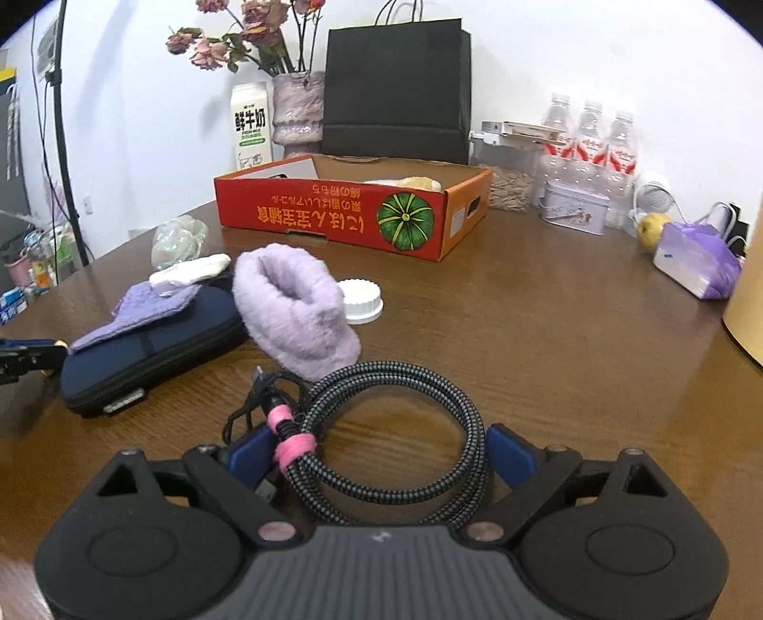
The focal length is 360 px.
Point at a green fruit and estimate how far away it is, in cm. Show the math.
Location: (404, 218)
Edge pixels: (382, 203), (428, 238)
Size in the image = sqrt((428 - 382)^2 + (238 - 203)^2) = 58 px
Physical size ≈ 5.6 cm
Distance from the camera = focal length * physical size / size in the image = 360 * 5.6 / 58 = 34.8 cm
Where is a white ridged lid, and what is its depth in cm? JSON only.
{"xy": [364, 304], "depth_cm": 24.3}
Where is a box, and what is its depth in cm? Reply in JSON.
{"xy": [316, 194], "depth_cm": 35.0}
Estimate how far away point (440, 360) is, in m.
0.216
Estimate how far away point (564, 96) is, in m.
0.439
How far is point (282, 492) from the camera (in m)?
0.127
